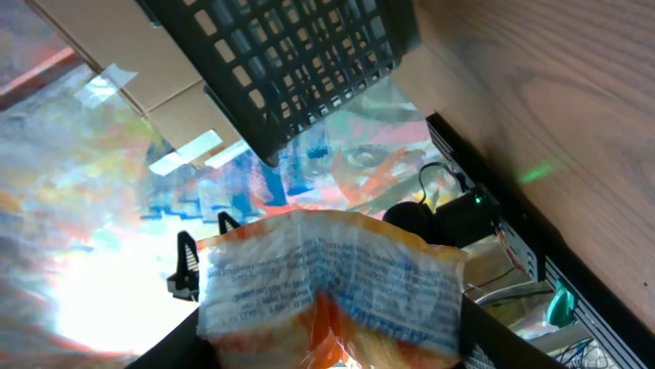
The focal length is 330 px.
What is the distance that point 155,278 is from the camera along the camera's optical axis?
115.3 centimetres

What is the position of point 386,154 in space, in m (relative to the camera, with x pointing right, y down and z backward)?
(0.199, -0.093, -1.071)

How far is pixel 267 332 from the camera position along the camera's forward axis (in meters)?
0.071

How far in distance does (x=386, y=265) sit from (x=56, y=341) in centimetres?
165.3

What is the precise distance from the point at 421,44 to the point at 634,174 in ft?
1.106

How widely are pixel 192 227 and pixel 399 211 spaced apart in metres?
0.821

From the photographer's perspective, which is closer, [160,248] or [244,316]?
[244,316]

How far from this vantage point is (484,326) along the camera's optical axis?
0.215ft

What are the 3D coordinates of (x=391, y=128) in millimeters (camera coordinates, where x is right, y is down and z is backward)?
(205, -167, -1018)

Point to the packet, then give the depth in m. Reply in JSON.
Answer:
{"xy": [328, 287], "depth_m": 0.075}

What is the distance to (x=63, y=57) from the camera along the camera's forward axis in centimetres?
71.5

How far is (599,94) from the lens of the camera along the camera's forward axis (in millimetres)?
198

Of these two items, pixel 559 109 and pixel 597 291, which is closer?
pixel 559 109

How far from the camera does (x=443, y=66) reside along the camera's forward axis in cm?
42.9

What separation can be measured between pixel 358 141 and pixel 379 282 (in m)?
0.968

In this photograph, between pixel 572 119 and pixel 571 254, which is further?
pixel 571 254

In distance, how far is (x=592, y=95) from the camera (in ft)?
0.667

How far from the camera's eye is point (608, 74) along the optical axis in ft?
0.603
